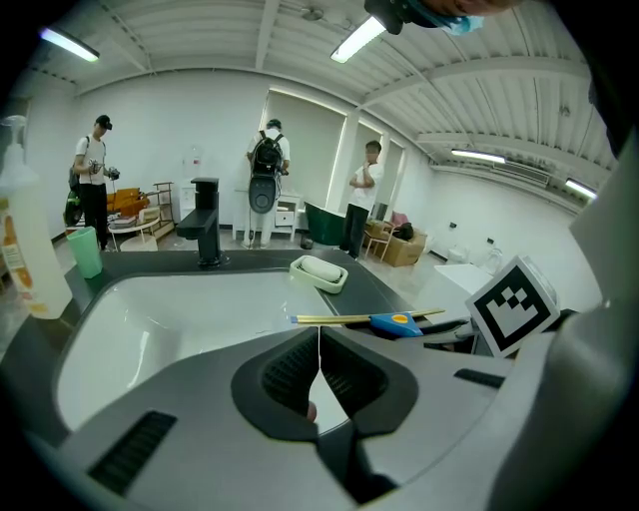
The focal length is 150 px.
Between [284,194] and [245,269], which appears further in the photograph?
[284,194]

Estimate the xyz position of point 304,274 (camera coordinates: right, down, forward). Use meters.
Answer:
(-0.029, 0.048, 0.323)

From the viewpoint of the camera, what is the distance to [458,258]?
3.14 metres

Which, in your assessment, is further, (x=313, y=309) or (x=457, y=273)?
(x=457, y=273)

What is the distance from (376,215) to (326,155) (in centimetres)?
235.9

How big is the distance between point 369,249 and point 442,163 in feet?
13.54

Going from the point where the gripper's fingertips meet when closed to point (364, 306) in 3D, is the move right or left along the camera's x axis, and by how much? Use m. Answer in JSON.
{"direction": "right", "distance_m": 0.089}

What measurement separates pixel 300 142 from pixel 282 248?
85.65 inches

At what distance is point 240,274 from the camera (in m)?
0.32

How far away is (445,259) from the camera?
3.99 metres

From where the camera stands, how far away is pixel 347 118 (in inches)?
104.80

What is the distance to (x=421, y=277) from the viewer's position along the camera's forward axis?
2567 mm

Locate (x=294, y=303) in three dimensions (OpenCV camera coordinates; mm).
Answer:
(-45, 99, 280)

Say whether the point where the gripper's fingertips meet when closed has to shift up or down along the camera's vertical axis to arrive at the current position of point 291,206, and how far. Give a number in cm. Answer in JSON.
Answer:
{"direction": "up", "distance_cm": 88.9}

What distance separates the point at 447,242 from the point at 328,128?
15.332 feet

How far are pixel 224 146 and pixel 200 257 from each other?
115.05 inches

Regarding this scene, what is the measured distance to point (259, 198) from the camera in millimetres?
1750

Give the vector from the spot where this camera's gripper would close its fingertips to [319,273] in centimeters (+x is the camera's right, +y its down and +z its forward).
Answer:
(-0.5, -0.7, 21.3)

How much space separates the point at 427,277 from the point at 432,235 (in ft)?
8.71

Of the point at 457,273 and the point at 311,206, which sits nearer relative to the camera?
the point at 457,273

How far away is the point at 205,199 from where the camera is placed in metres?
0.25

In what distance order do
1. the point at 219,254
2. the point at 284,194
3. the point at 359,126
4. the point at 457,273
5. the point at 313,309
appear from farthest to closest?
1. the point at 359,126
2. the point at 284,194
3. the point at 457,273
4. the point at 219,254
5. the point at 313,309

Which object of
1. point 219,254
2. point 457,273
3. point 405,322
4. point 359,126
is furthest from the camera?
point 359,126

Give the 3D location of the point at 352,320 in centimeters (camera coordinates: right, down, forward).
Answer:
(5.7, 10.9, 22.7)

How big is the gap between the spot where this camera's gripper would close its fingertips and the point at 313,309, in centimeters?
17.2

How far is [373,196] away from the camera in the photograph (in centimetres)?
206.3

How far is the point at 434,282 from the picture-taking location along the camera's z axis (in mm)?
1277
